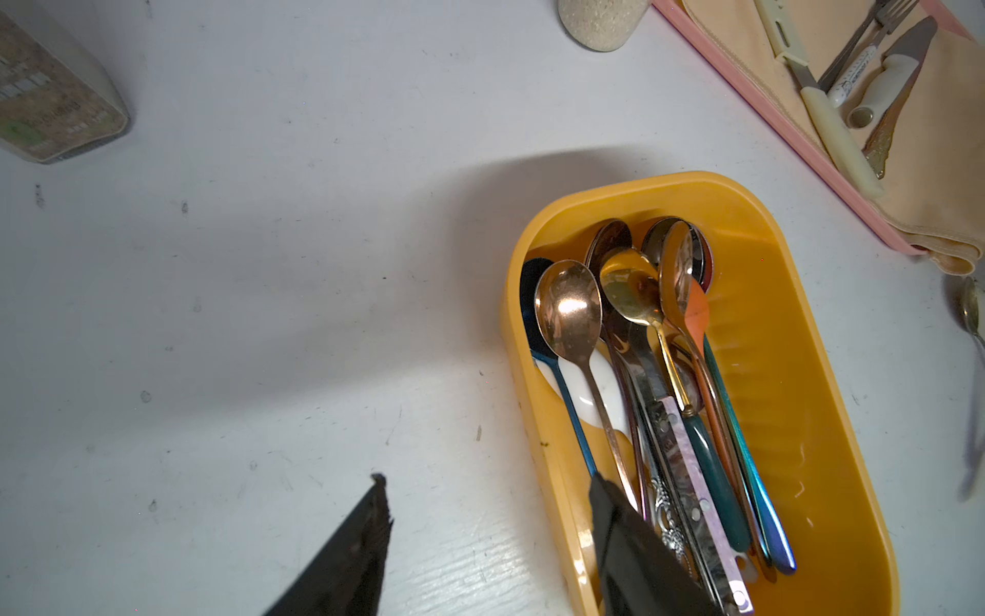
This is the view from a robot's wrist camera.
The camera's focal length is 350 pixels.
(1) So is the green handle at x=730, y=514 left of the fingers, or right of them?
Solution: Right for the green handle at x=730, y=514.
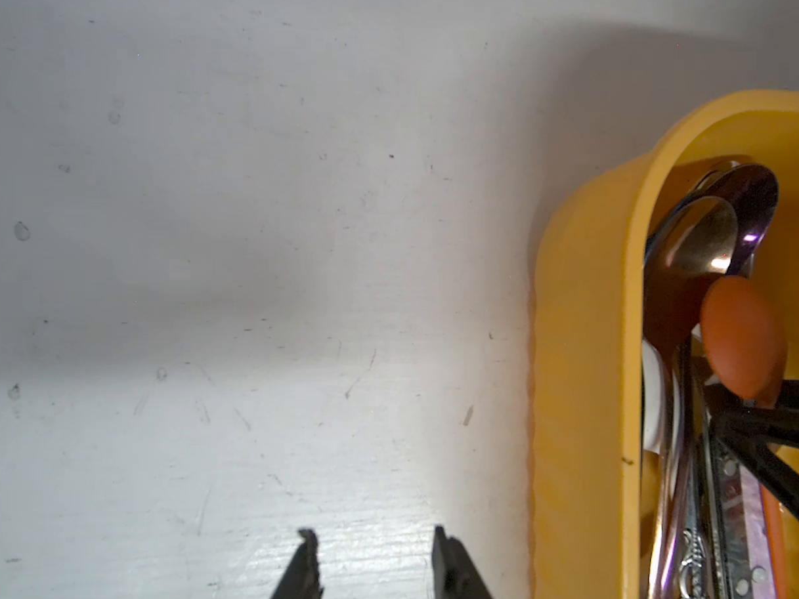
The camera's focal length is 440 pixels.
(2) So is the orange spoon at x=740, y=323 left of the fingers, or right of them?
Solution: Right for the orange spoon at x=740, y=323.
